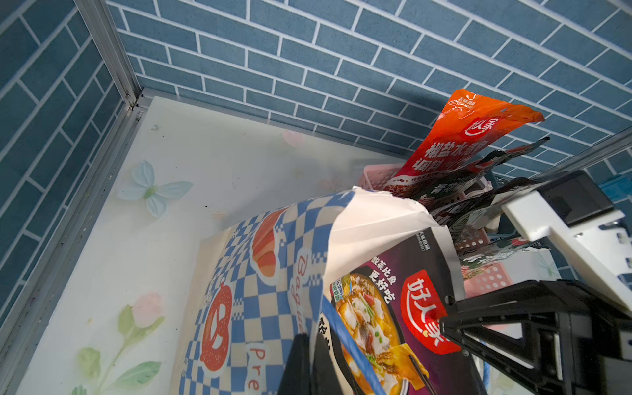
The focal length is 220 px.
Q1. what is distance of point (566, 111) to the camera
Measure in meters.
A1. 0.538 meters.

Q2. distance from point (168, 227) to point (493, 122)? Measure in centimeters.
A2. 58.2 centimeters.

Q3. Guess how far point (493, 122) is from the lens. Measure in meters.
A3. 0.367 meters.

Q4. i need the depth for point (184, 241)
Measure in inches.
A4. 15.5 inches.

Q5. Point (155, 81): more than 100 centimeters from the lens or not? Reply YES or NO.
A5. NO.

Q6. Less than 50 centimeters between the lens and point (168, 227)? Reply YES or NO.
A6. YES.

